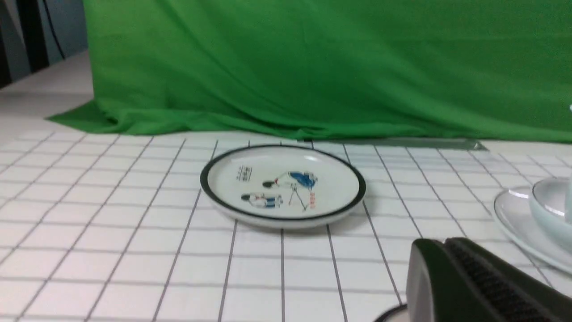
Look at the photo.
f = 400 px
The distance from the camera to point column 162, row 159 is 53.5 centimeters.
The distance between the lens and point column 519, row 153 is 63.7 centimeters.
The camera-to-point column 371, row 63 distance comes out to 62.3 centimeters.
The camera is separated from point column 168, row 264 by 35.2 centimeters.
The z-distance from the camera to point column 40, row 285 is 32.2 centimeters.
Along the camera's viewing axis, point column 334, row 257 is 37.5 centimeters out.
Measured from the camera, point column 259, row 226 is 41.1 centimeters away.
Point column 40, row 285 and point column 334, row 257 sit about 24.6 centimeters from each other.
